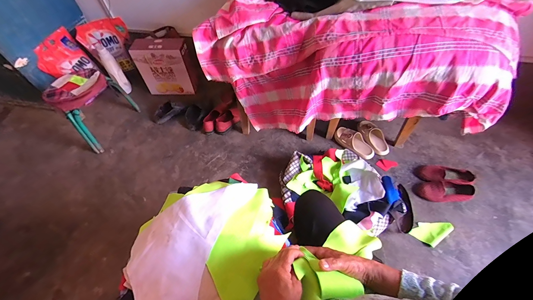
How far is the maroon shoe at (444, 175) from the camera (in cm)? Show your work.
Opposite edges: (413, 171), (476, 177)
Physical span across the view ≈ 29.1 cm
Span in pixels = √((476 − 413)² + (177 − 171)²) = 63 px
Focal length ≈ 240 px
Depth = focal length × physical span ÷ span in pixels = 240 × 29.1 ÷ 63 = 110.9 cm
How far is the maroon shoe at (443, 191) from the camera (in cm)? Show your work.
Opposite edges: (412, 191), (475, 191)
Physical span across the view ≈ 27.2 cm
Span in pixels = 475 − 412 = 63 px
Depth = focal length × physical span ÷ span in pixels = 240 × 27.2 ÷ 63 = 103.6 cm
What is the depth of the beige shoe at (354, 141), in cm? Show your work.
Opposite edges: (335, 131), (374, 155)
Physical span across the view ≈ 23.4 cm
Span in pixels = √((374 − 335)² + (155 − 131)²) = 46 px
Depth = focal length × physical span ÷ span in pixels = 240 × 23.4 ÷ 46 = 122.1 cm
